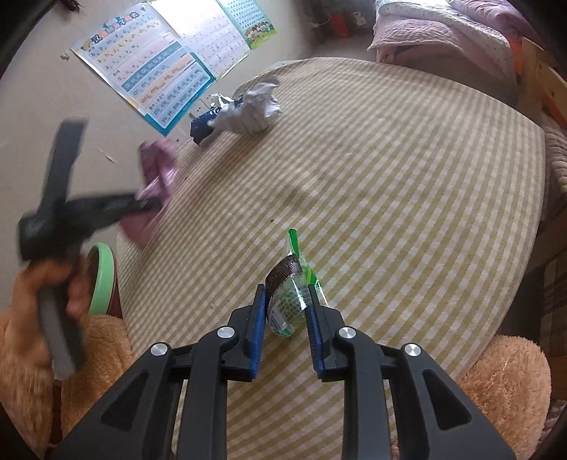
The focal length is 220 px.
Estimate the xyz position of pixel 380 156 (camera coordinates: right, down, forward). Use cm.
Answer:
(8.2, -7.0, 16.3)

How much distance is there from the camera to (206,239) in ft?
0.695

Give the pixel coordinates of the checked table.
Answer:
(408,198)

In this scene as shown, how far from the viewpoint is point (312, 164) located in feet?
0.631

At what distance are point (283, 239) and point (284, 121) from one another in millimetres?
164

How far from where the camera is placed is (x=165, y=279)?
218 mm

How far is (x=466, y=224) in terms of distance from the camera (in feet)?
0.357

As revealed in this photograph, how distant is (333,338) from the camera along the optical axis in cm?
7.7

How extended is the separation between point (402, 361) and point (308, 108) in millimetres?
272

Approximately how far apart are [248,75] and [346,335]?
1271 mm

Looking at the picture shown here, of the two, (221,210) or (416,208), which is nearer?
(416,208)

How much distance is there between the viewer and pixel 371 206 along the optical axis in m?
0.149

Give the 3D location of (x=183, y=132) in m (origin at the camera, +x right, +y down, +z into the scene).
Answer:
(-0.398, -0.418, 0.724)

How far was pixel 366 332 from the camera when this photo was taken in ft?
0.377

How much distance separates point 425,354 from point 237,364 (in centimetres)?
6.9

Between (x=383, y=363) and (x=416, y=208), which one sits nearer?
(x=383, y=363)

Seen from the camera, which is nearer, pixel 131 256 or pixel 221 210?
pixel 221 210

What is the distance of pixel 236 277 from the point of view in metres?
0.175
